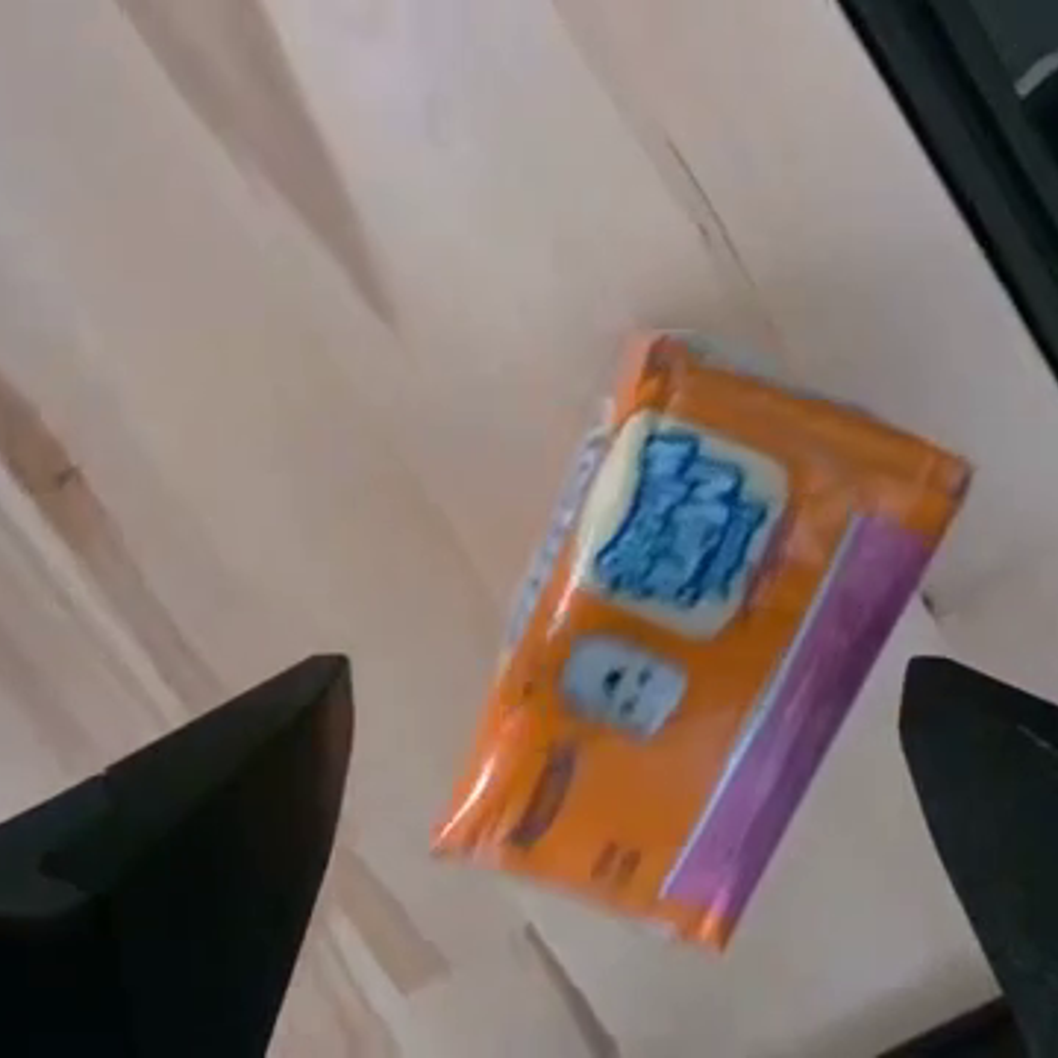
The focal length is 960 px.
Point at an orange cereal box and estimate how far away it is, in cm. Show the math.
Position in the image: (759, 509)
Endpoints: (580, 890), (808, 397)
Size in the image = √((808 − 580)² + (890 − 397)²) = 543 px
True size ≈ 6.8 cm
Distance from the camera = focal length × true size / size in the image = 960 × 6.8 / 543 = 12.0 cm
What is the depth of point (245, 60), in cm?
22.1
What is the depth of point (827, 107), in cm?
21.4
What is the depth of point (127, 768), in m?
0.075
